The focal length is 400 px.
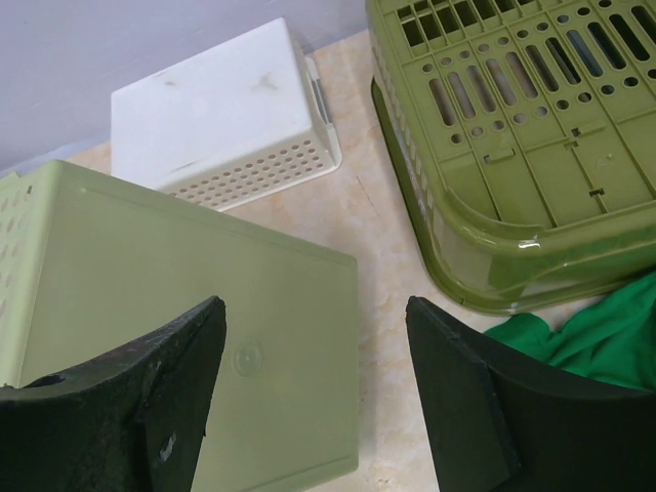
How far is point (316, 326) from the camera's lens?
1.083 feet

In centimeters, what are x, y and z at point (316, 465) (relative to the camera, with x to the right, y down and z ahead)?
(-0.9, 16.5, 30.4)

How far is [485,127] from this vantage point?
1.015 ft

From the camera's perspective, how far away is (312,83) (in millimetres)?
553

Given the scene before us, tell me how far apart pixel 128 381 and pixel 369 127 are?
1.602ft

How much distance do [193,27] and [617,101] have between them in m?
0.496

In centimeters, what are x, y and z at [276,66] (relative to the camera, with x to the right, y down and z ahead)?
(-6.3, -22.2, 48.5)

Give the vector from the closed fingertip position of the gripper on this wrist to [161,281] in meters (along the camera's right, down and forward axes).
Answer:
(-0.090, -0.002, 0.076)

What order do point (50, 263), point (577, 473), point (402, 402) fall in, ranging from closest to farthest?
point (577, 473)
point (50, 263)
point (402, 402)

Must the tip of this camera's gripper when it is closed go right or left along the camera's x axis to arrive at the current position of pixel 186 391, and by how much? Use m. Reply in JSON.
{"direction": "left", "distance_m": 0.033}

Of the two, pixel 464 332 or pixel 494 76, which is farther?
pixel 494 76

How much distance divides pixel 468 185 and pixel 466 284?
0.114 metres

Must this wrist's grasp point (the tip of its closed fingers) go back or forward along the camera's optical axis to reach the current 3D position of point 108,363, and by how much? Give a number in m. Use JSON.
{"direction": "back", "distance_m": 0.066}

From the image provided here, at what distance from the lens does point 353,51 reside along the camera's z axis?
1.870ft

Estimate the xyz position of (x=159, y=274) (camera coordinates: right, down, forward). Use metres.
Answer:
(-0.094, 0.014, 0.225)

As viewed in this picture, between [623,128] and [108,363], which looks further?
[623,128]

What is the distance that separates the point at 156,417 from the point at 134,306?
142mm

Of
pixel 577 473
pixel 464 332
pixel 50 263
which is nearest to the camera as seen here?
pixel 577 473

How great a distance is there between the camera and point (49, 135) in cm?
64.1

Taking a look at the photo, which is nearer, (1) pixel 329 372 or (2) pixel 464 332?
(2) pixel 464 332

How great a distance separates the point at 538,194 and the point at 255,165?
0.309 meters

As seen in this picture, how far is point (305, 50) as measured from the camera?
0.592 meters

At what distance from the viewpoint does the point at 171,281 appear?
0.230 meters

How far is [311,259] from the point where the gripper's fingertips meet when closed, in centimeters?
18.8

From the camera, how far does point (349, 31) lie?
1.902 feet

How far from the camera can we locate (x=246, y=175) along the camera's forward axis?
0.486 meters

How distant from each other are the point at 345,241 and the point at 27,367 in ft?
1.128
